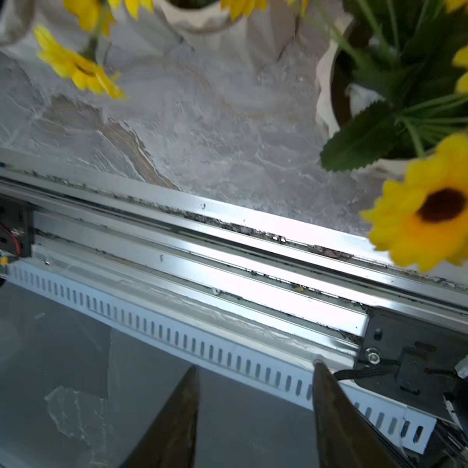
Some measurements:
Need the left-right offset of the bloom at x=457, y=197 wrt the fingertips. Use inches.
right 2.1
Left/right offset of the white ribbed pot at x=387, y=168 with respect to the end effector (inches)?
right 2.7
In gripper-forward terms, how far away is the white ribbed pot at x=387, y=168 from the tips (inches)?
3.2
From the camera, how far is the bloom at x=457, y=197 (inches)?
2.7
